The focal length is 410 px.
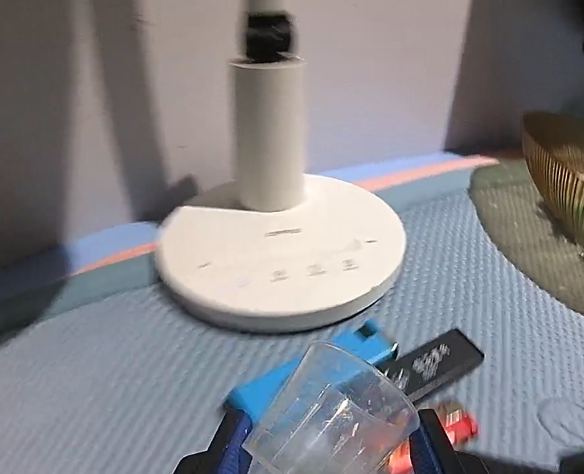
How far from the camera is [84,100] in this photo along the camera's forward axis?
0.251m

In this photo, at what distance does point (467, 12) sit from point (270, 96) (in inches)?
10.10

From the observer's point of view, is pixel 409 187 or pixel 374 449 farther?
pixel 409 187

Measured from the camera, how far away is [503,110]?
435 mm

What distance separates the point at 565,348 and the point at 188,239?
0.236 meters

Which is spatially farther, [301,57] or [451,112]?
[451,112]

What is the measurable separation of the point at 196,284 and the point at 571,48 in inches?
22.02

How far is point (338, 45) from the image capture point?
0.312 metres

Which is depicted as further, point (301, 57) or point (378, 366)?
point (301, 57)

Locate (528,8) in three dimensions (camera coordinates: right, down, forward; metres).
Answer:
(0.257, -0.282, 0.361)

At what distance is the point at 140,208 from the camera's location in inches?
12.45

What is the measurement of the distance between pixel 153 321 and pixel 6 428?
0.101 metres

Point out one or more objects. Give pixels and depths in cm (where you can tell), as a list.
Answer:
- clear plastic cup [329,436]
- blue block [266,389]
- blue mat [2,436]: 14.6 cm

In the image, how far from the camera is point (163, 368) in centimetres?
18.5

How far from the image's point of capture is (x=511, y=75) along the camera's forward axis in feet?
1.339

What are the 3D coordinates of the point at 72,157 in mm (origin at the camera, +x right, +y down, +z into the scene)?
(-162, -65, 268)

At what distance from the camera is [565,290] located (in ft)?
0.755

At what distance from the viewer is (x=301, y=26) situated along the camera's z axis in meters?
0.290
